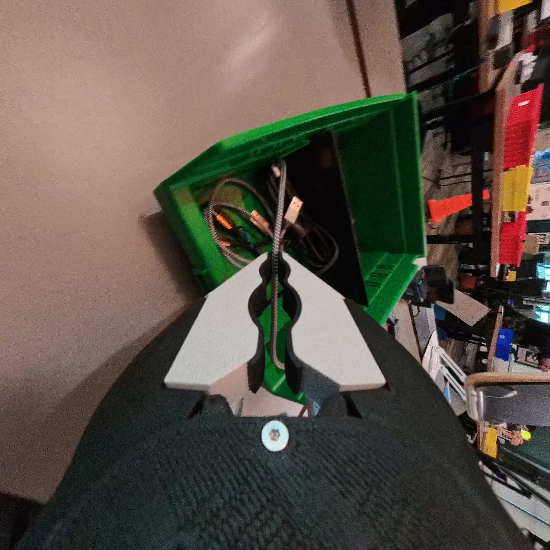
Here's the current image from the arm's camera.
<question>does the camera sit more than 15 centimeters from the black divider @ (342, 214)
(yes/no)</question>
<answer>yes</answer>
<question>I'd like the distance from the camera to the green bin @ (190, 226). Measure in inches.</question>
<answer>6.2 inches</answer>
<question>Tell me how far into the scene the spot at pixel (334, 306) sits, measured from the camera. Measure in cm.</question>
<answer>9.1 centimeters</answer>
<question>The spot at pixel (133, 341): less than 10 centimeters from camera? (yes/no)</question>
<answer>no</answer>
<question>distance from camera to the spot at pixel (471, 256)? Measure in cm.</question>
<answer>426.0 centimeters</answer>
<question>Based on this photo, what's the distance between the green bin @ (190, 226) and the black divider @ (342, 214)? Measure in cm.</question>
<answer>15.4 centimeters</answer>
